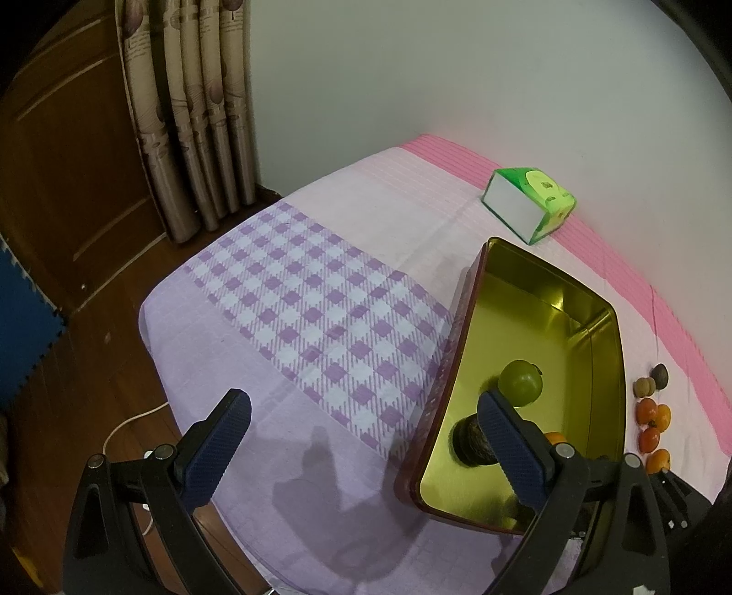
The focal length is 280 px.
depth from camera for the spot at (198, 303)
About 22.2 centimeters.
Of the spot at (301, 392) and the spot at (563, 194), which lies nearer to the camera?
The spot at (301, 392).
What's the depth of the spot at (486, 480) in this frame?
About 16.7 centimeters.
The spot at (275, 161) is how far from the camera?
About 87.3 centimeters.
Between the spot at (486, 480) and the spot at (198, 303), what's the distance?
About 27.8 centimeters.
Which one is deeper in the image, the spot at (285, 97) or the spot at (551, 356)?
The spot at (285, 97).
